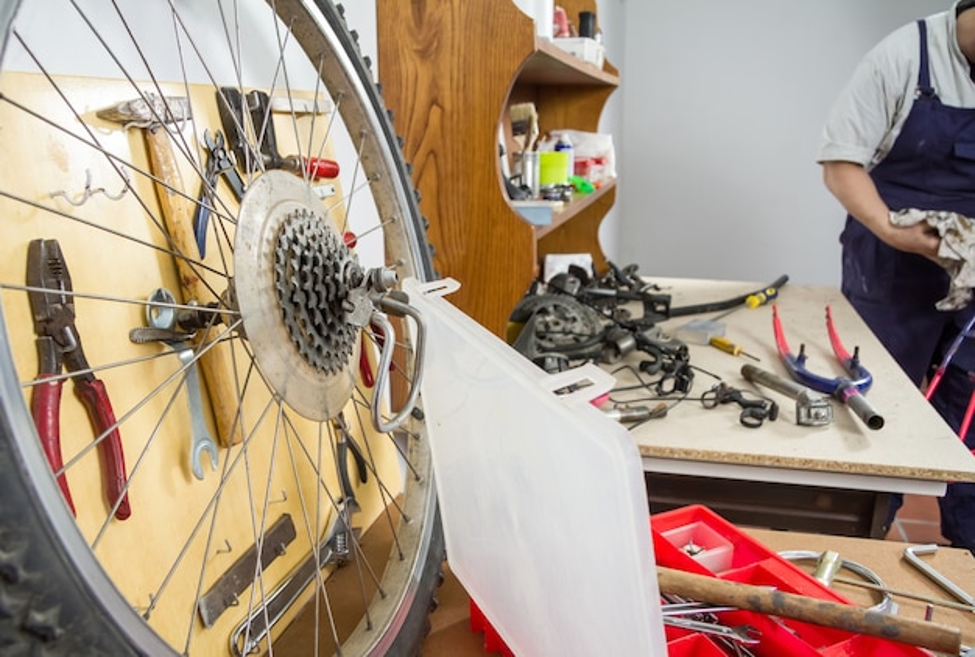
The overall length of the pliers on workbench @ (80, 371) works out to 8.7 inches.
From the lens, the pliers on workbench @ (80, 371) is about 27.9 inches away.
